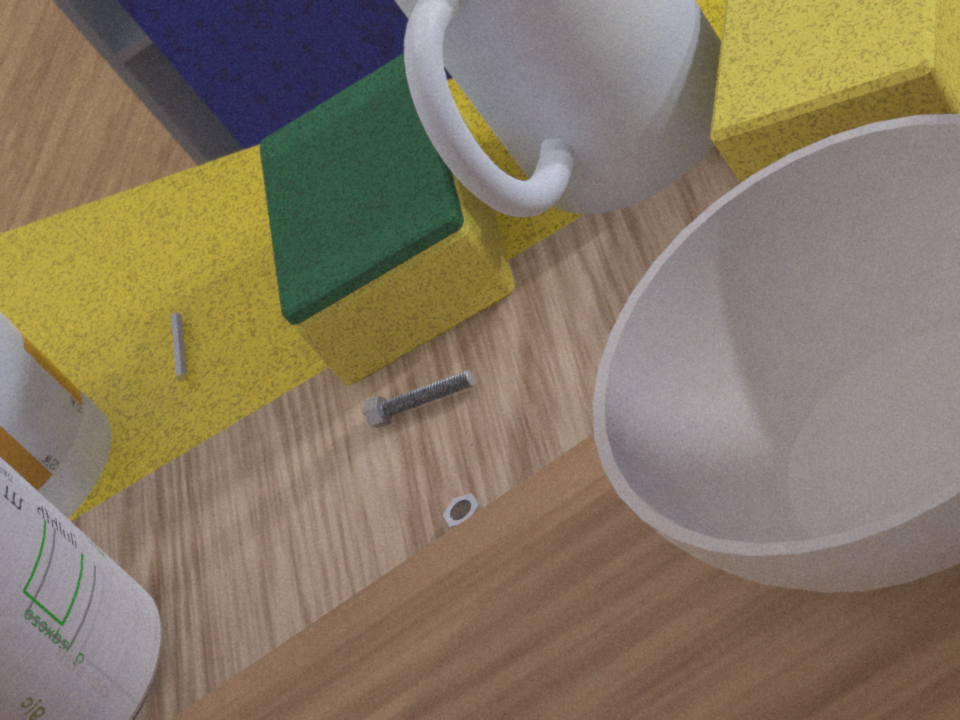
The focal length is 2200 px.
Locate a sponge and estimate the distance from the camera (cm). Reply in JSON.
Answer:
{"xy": [375, 229], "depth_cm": 63.1}

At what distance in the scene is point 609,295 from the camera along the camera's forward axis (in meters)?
0.614

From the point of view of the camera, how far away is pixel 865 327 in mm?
519

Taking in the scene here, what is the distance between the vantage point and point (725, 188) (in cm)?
61.7

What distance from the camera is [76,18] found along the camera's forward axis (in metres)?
2.153

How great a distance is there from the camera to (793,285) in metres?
0.521

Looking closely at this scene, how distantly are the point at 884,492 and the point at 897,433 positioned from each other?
0.016 m

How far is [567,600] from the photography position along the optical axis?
52.8cm

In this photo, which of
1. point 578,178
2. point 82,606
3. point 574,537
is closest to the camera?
point 574,537

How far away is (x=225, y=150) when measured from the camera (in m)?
2.392

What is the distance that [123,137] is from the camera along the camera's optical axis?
8.816ft

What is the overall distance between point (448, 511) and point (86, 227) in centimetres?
26.7

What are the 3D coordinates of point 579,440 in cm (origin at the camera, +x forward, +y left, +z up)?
(58.2, -2.6, -2.1)

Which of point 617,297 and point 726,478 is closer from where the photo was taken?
point 726,478

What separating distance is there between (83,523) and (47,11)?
2466 millimetres

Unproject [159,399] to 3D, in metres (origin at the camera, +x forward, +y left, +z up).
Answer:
(0.701, 0.102, -0.013)

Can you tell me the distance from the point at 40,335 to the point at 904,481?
1.220ft

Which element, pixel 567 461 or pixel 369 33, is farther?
pixel 369 33
